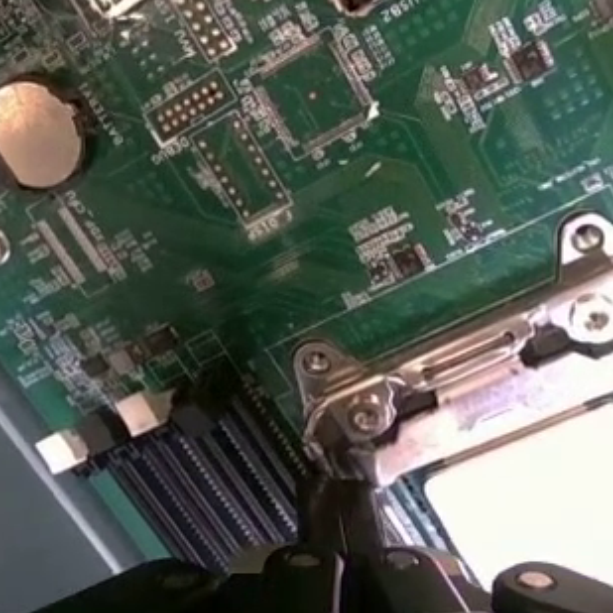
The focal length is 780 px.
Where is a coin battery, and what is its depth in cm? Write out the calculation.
Pixel: (32, 137)
Edges: (6, 84), (71, 177)
Apparent size = √((71 - 6)² + (177 - 84)²) = 113 px
Real size ≈ 2.0 cm
Distance from the camera = focal length × real size / apparent size = 780 × 2.0 / 113 = 13.8 cm
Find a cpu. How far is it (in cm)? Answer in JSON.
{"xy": [558, 498], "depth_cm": 15.2}
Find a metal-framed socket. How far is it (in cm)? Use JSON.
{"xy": [592, 314], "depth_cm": 13.9}
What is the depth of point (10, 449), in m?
0.170
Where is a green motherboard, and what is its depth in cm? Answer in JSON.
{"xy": [296, 38], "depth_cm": 13.6}
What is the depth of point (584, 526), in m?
0.153
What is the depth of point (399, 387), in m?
0.153
